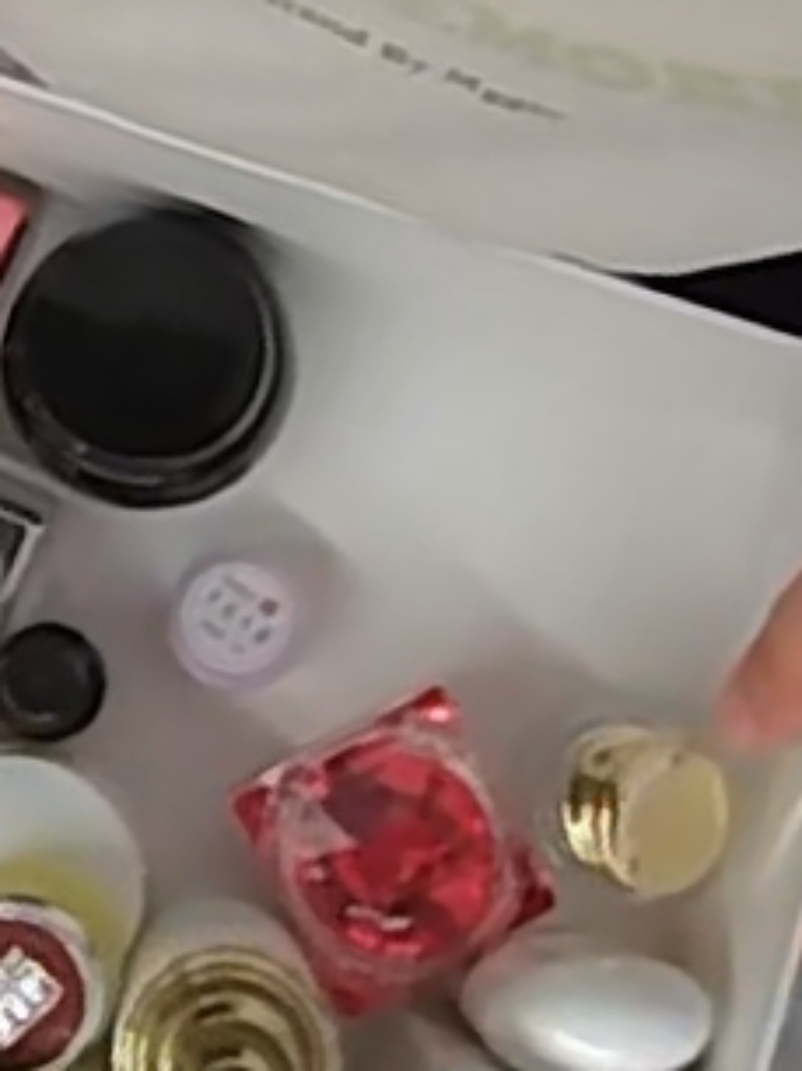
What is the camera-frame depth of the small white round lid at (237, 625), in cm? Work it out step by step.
Opposite edges: (168, 623), (305, 623)
Real span across the view ~ 3.4 cm
Apparent span = 305 - 168 = 137 px
Focal length ~ 2050 px
Depth = focal length * real span / apparent span = 2050 * 3.4 / 137 = 50.9 cm
